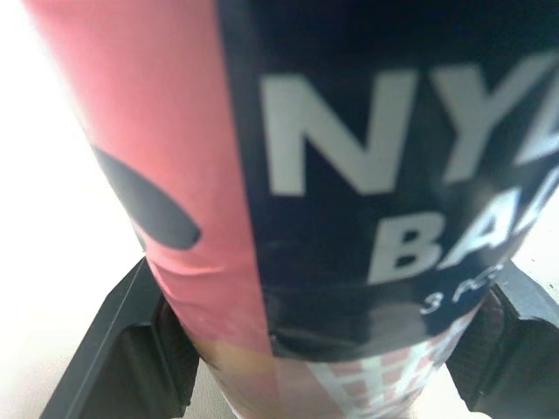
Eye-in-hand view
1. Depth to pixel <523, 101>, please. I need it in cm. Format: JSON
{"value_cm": 4.2}
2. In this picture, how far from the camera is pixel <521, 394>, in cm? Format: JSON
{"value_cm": 6.1}
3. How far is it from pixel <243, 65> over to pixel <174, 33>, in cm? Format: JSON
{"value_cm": 0.8}
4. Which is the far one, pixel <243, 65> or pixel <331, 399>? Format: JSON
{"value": "pixel <331, 399>"}
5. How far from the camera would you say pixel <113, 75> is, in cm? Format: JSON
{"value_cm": 4.2}
